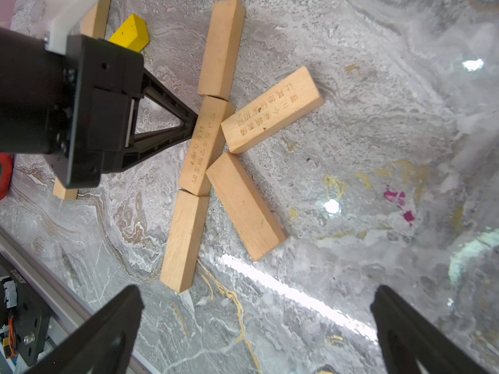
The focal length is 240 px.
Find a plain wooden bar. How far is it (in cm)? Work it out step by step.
Position in the image: (207, 142)
Endpoints: (192, 193), (220, 99)
Apparent size = √((220 - 192)² + (193 - 99)²) = 98 px
Actual size ≈ 7.5 cm
Distance = focal length × actual size / apparent size = 240 × 7.5 / 98 = 18.4 cm
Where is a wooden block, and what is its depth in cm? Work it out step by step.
Position in the image: (252, 218)
Endpoints: (217, 160), (270, 250)
Apparent size = √((270 - 217)² + (250 - 160)²) = 104 px
Actual size ≈ 7.4 cm
Distance = focal length × actual size / apparent size = 240 × 7.4 / 104 = 17.1 cm
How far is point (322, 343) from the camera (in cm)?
15.3
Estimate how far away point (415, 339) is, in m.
0.071
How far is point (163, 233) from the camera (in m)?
0.227
